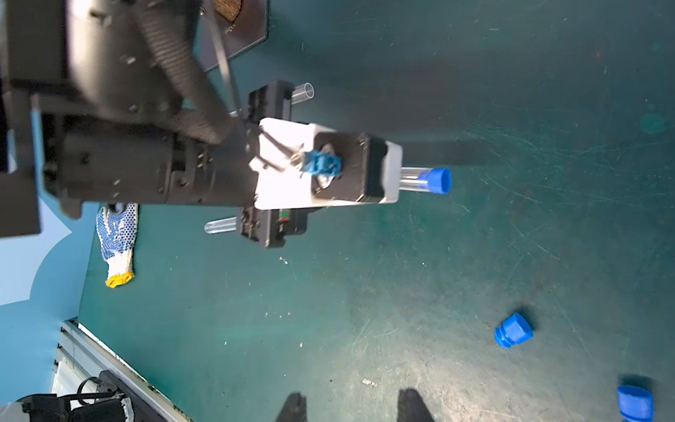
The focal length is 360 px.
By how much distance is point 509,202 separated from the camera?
0.823ft

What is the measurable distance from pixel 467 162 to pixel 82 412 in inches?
20.80

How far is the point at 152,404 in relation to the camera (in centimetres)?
46.4

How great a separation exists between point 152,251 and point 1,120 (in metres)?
0.395

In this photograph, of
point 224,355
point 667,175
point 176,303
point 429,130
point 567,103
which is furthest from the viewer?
point 176,303

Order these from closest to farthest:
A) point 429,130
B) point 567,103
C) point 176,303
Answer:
point 567,103, point 429,130, point 176,303

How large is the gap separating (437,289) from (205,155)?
18.8 centimetres

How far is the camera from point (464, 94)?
0.924 feet

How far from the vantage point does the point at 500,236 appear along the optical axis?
251 millimetres

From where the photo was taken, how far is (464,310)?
0.257 meters

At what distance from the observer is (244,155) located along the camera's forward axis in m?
0.220

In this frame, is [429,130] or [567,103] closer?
[567,103]

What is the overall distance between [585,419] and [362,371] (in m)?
0.156

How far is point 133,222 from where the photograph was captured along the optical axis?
0.569m

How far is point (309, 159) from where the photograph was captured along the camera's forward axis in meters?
0.179

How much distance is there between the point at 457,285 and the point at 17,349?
0.787m

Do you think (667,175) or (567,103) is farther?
(567,103)

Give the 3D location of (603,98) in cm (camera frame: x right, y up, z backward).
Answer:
(17.2, 6.7, -22.6)

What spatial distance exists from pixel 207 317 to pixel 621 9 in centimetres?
46.7

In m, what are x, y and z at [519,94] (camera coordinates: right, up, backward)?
(0.133, 0.079, -0.257)

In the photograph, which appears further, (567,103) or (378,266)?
(378,266)

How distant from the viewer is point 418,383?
0.884ft

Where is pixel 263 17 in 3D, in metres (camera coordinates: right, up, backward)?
(-0.092, 0.225, -0.446)
